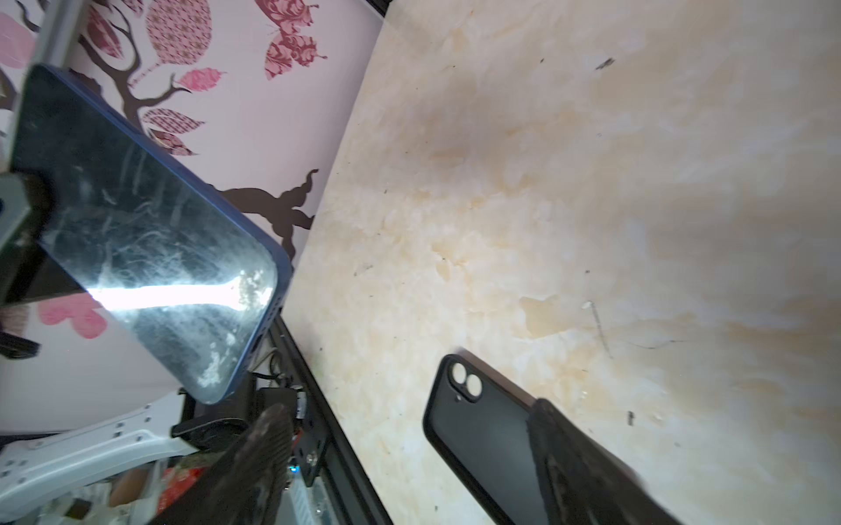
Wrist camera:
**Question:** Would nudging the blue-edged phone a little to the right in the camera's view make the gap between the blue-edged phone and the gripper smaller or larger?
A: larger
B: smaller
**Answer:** B: smaller

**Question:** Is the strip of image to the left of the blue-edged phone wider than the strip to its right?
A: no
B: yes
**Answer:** A: no

